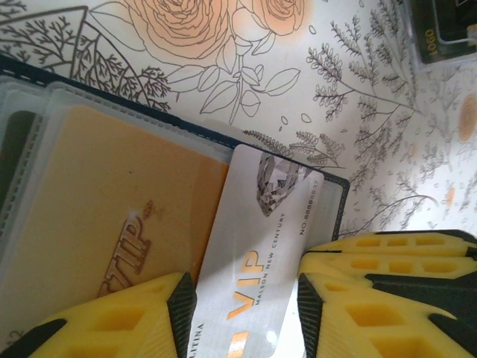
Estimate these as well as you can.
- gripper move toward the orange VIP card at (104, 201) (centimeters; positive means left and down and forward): 3.8, -3.3, -0.4
